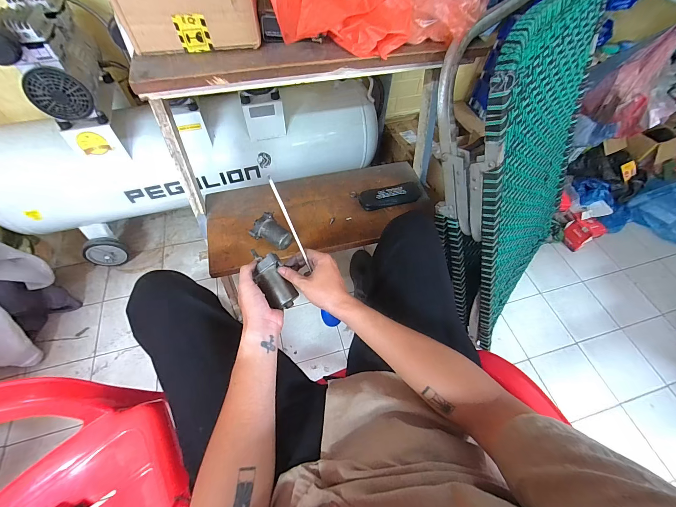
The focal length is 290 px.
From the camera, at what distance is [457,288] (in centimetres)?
82.9

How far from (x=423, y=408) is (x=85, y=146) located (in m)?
1.018

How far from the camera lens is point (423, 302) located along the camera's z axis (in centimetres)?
51.9

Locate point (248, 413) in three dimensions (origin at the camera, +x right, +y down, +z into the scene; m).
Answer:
(-0.116, 0.209, 0.381)

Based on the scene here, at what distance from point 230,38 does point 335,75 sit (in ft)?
0.589

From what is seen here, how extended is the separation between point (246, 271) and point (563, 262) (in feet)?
4.162

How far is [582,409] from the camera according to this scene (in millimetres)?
908

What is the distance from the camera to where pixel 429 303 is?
20.30 inches

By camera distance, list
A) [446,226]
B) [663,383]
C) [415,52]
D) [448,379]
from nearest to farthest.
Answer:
[448,379] → [415,52] → [446,226] → [663,383]

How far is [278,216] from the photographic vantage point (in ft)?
2.547

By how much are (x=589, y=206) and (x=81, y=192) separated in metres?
1.933

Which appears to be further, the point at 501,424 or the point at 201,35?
the point at 201,35

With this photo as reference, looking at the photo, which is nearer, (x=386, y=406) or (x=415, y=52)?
(x=386, y=406)

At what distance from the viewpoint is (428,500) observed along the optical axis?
0.287m

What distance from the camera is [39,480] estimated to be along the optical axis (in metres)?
0.484

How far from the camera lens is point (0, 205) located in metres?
0.840

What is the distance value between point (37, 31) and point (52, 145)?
0.973ft

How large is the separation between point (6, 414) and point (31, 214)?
66.3cm

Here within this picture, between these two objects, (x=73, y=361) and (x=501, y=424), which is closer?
(x=501, y=424)

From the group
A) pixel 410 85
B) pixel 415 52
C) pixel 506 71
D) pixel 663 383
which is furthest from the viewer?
pixel 410 85

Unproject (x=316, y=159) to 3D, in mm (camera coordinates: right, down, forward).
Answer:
(-74, -333, 1031)

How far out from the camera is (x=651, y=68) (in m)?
0.983

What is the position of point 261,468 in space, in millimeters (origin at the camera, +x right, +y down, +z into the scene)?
(-94, 262, 356)
